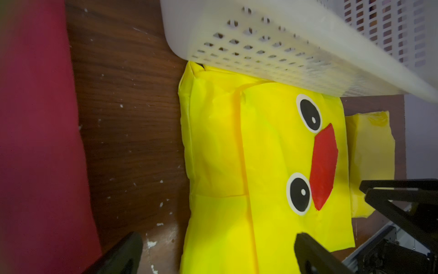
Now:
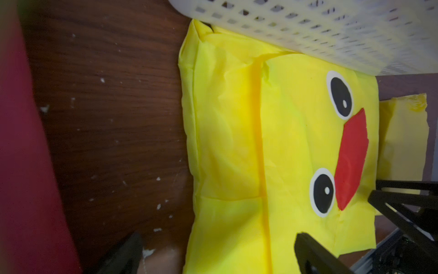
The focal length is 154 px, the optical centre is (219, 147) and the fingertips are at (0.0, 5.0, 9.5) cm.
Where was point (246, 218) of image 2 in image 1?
[233, 212]
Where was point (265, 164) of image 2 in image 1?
[247, 169]
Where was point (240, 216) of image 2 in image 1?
[228, 210]
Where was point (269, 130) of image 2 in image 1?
[249, 142]
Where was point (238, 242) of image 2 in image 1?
[226, 233]
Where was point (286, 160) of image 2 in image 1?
[264, 165]
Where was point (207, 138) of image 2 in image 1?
[200, 148]
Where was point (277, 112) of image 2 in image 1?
[255, 128]
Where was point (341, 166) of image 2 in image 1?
[315, 171]
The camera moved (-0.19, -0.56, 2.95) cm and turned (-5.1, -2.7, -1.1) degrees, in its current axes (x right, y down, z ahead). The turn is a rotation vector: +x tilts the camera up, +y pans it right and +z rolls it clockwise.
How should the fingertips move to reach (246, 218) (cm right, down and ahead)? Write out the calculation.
In image 1: (233, 212)
Lens distortion: small
With the camera's turn undone = (233, 212) rotated by (5.1, 2.7, 1.1) degrees = (239, 197)
Parallax in y = 197 - 218 = -21 px
Pixels from centre = 197 - 147 = 50 px
Depth = (focal length * move down - pixels from centre * move ahead) / parallax = (154 * (-0.56) - 50 * 2.95) / (-21) = (-86.24 - 147.5) / (-21) = -233.74 / (-21) = 11.1 cm
Right of the camera ≈ 1.9 cm
Down from the camera ≈ 4.7 cm
Offset = (right, down, depth) - fingertips = (1.9, 4.7, 11.1) - (0.0, 5.0, 9.5) = (1.9, -0.3, 1.6) cm
If I closed now, would that point be between the fingertips? no
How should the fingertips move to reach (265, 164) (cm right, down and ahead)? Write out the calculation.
In image 1: (247, 169)
Lens distortion: small
With the camera's turn undone = (247, 169) rotated by (5.1, 2.7, 1.1) degrees = (254, 156)
Parallax in x = 254 - 265 = -11 px
Pixels from centre = 254 - 219 = 35 px
Depth = (focal length * move right - pixels from centre * move ahead) / parallax = (154 * (-0.19) - 35 * 2.95) / (-11) = (-29.26 - 103.25) / (-11) = -132.51 / (-11) = 12.0 cm
Right of the camera = (x - centre x) * depth / focal length = (265 - 219) * 12.0 / 154 = 3.6 cm
Down from the camera = (y - centre y) * depth / focal length = (164 - 147) * 12.0 / 154 = 1.3 cm
Offset = (right, down, depth) - fingertips = (3.6, 1.3, 12.0) - (0.0, 5.0, 9.5) = (3.6, -3.7, 2.5) cm
If I closed now, would that point be between the fingertips? no
